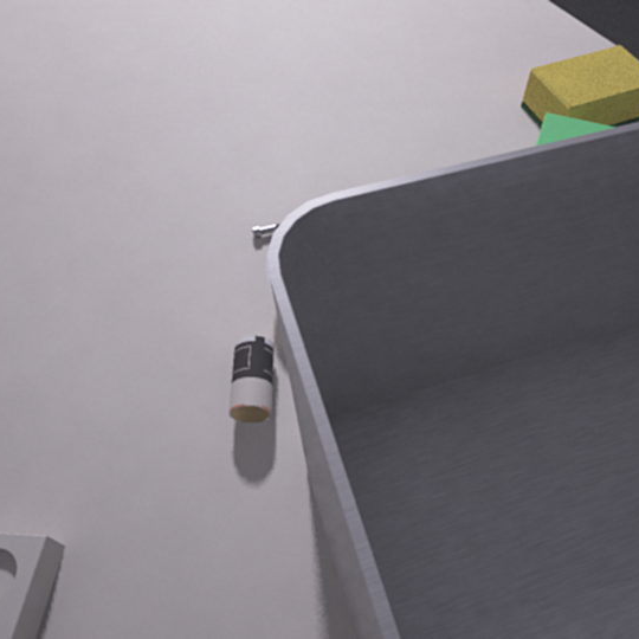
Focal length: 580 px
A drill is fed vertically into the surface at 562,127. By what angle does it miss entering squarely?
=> 0°
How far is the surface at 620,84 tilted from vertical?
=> 90°
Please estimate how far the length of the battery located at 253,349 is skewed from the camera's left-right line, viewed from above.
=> 90°
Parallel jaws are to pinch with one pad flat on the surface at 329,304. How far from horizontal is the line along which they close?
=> 0°
